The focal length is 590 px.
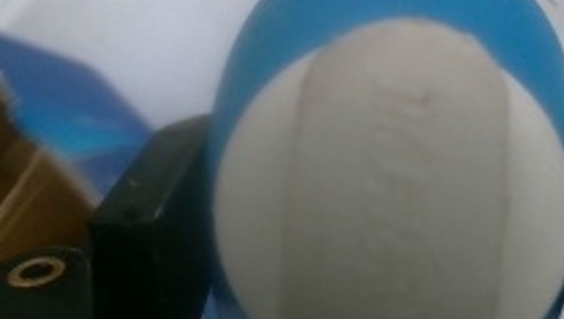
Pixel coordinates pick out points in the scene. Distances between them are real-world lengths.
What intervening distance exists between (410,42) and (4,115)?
38.7 cm

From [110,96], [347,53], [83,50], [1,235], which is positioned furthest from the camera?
[83,50]

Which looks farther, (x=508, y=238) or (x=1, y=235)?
(x=1, y=235)

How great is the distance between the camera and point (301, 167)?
0.071 metres

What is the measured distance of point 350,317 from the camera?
0.074 metres

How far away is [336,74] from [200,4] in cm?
36.7

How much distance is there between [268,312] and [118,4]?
39.1 cm

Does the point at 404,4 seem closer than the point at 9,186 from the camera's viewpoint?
Yes

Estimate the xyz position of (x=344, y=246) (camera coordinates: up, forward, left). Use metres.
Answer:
(-0.011, 0.072, -0.008)

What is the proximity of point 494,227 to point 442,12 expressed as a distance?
2.7 cm

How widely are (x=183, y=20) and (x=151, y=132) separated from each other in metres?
0.082

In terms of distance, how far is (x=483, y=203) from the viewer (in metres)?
0.069

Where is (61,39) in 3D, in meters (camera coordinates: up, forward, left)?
(0.087, 0.434, 0.158)

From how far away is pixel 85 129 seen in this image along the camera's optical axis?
0.310 m

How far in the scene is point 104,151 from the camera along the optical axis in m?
0.307

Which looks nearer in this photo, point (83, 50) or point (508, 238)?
point (508, 238)

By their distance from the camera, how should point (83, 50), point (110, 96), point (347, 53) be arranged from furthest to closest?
1. point (83, 50)
2. point (110, 96)
3. point (347, 53)

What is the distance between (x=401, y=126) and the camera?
0.068 metres

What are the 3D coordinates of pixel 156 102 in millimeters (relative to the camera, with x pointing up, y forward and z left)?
(41, 422, 87)

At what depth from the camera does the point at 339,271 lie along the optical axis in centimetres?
7.3

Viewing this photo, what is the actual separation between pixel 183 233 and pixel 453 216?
0.037 metres

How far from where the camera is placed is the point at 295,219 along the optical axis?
73 millimetres

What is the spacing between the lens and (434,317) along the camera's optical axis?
2.86 inches
